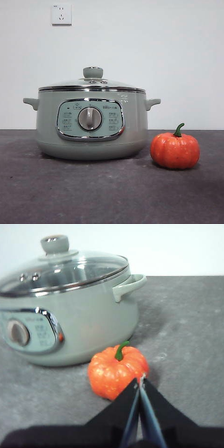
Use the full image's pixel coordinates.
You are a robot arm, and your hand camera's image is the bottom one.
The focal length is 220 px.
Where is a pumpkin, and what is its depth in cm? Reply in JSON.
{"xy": [114, 373], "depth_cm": 27.5}
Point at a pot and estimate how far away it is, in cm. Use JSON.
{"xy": [68, 317], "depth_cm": 31.7}
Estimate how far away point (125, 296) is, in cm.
35.9
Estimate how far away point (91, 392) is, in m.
0.322
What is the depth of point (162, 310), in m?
0.543
